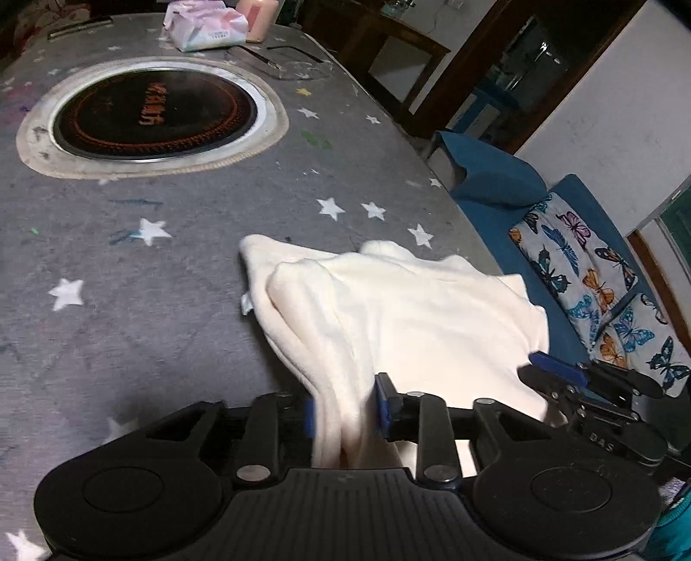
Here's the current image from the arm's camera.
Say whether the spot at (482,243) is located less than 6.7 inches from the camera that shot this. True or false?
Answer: false
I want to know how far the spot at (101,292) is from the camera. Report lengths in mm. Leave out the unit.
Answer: 142
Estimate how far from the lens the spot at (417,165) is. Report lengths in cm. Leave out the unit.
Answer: 38.8
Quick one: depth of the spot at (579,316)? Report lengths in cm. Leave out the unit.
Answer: 104.9
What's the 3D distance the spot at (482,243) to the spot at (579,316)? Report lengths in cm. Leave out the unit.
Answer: 105.0
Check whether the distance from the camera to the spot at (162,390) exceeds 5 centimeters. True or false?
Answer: true
